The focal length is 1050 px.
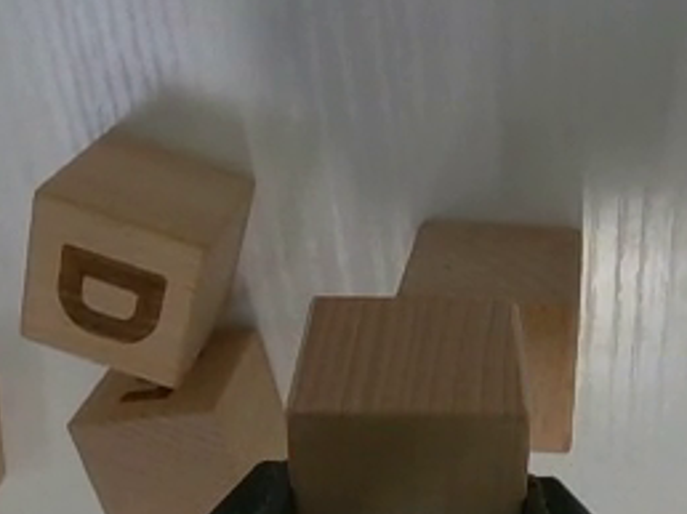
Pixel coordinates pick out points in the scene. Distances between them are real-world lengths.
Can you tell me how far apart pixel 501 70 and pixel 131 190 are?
0.215 feet

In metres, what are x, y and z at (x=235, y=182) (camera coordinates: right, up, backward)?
(-0.019, 0.013, -0.193)

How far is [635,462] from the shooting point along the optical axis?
0.21 metres

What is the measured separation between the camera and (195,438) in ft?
0.62

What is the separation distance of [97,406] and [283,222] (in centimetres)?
4.9

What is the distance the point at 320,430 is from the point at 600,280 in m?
0.08

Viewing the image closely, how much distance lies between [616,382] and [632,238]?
0.03 meters

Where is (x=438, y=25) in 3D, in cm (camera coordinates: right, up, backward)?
(1.6, 3.8, -17.7)

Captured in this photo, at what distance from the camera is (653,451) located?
20.5 centimetres

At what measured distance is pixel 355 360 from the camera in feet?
0.45

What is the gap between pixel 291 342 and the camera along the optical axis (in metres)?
0.21

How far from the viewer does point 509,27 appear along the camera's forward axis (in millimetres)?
174

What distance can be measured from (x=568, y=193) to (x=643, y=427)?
52mm

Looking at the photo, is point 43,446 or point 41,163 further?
point 43,446

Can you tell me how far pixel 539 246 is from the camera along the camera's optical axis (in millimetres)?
182

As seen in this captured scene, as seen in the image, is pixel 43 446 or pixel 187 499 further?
pixel 43 446

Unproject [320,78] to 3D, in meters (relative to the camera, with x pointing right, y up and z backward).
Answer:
(-0.004, 0.031, -0.185)

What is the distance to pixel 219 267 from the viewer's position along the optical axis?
0.19m

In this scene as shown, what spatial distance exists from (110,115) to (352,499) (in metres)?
0.10

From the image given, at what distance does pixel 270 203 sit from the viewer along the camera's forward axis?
0.651 feet
